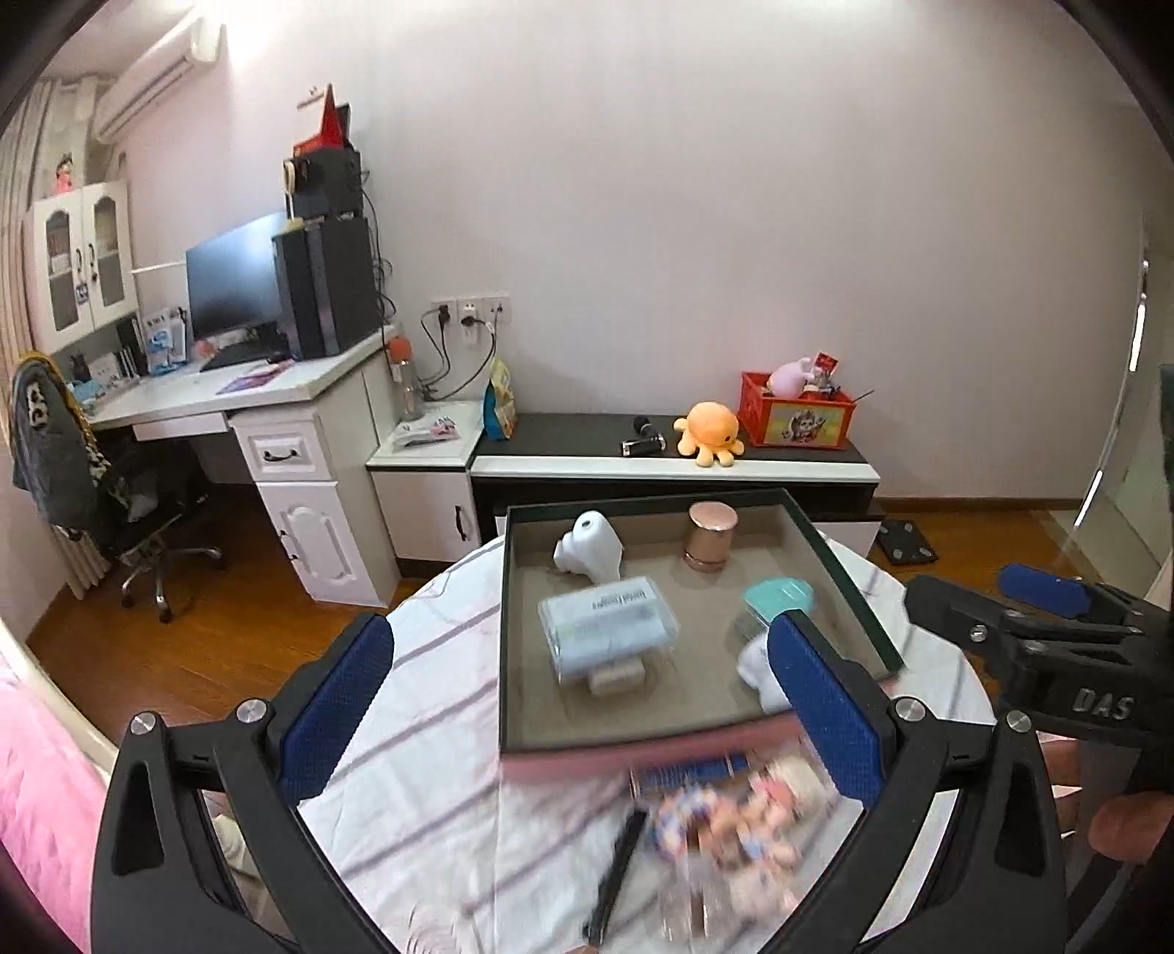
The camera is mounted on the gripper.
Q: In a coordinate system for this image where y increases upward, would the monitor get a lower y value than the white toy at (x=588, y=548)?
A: No.
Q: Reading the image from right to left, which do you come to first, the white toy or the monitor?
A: The white toy.
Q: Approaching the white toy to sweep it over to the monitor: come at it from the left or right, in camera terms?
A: Right.
